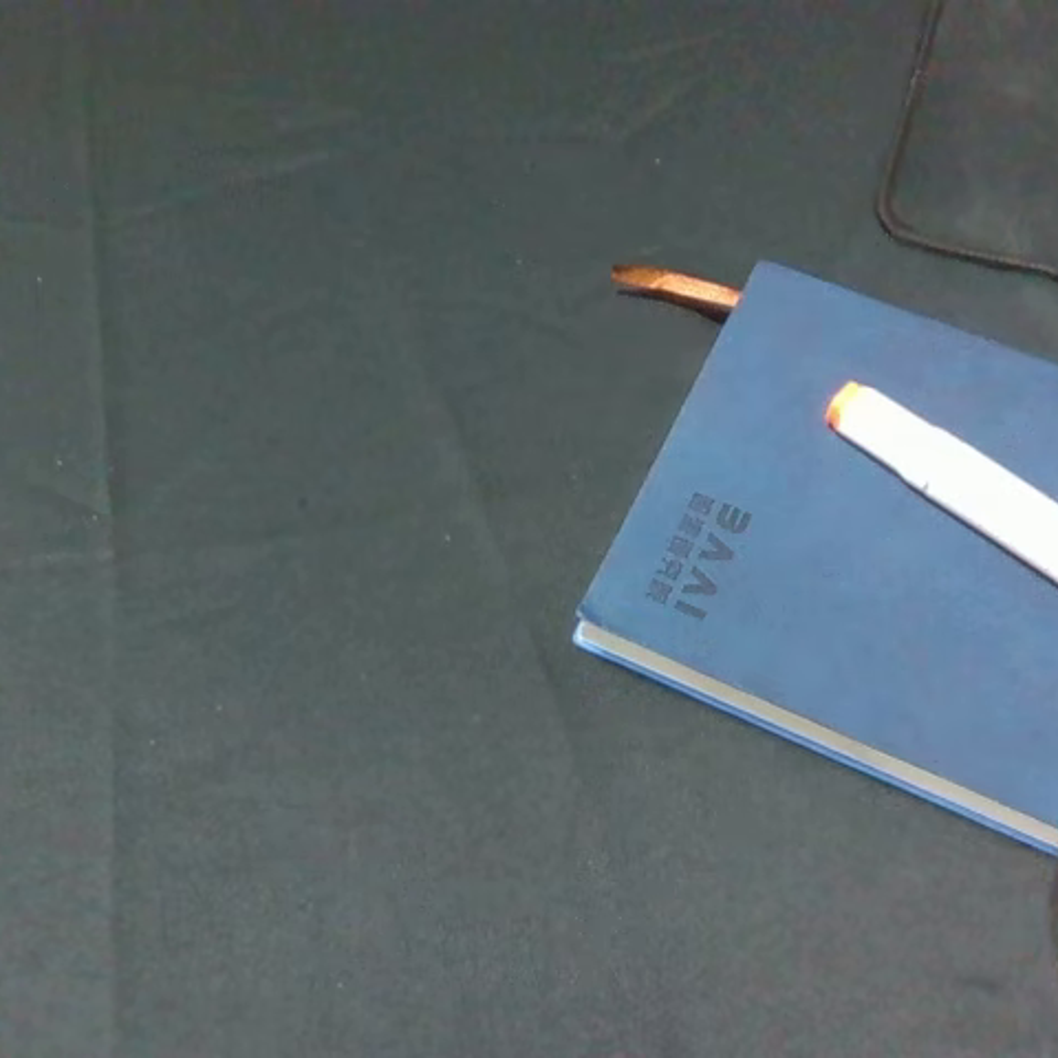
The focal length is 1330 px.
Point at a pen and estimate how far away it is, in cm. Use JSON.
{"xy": [946, 468], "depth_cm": 38.9}
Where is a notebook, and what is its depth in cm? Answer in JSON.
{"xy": [779, 583], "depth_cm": 38.2}
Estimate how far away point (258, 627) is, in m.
0.394
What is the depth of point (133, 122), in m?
0.506
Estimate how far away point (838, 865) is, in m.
0.357
